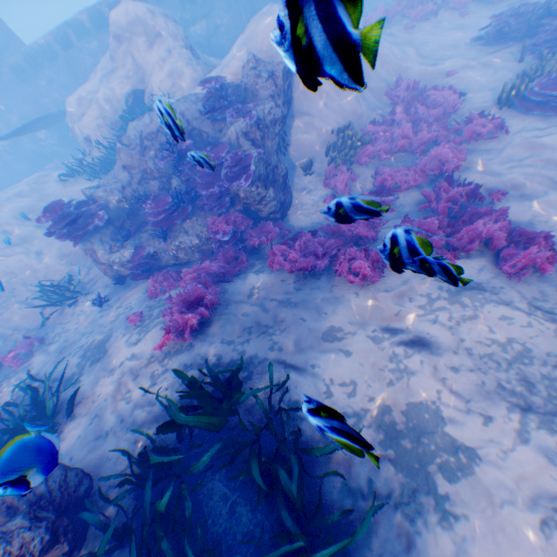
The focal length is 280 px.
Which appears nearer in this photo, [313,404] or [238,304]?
[313,404]

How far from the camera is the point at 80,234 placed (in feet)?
28.7

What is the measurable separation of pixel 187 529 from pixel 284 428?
5.68 ft

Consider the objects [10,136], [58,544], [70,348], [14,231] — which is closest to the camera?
[58,544]

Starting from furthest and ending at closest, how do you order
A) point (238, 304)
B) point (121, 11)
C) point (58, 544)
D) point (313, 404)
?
point (121, 11) > point (238, 304) > point (58, 544) > point (313, 404)

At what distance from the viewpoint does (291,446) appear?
4.12m

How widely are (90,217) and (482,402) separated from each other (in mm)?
10809

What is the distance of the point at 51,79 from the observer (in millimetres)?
18234

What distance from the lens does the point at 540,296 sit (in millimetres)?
4969

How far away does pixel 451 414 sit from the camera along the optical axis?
4.09 m

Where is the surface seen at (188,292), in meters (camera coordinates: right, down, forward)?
(-1.91, 0.30, 5.89)

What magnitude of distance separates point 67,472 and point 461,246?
826 cm

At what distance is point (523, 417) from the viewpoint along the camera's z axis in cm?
386

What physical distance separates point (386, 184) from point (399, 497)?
734cm

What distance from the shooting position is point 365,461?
12.9 ft

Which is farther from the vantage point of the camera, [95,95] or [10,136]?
[10,136]

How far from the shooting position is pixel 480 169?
7.73m

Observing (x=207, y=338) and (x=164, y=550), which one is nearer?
(x=164, y=550)

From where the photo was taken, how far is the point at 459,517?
11.4 ft

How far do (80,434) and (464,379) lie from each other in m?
6.81

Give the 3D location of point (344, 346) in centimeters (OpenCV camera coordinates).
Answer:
(120, 124, 507)

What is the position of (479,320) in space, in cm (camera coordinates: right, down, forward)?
(344, 72, 478)

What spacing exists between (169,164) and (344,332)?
832cm
